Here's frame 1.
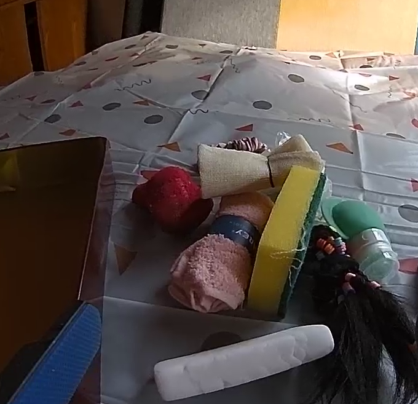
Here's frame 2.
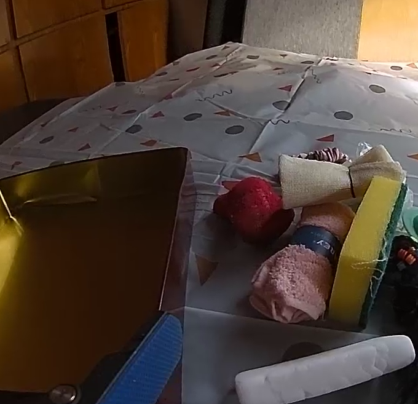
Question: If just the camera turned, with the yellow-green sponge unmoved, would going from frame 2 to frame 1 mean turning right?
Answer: yes

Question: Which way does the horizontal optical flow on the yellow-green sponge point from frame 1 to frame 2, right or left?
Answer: right

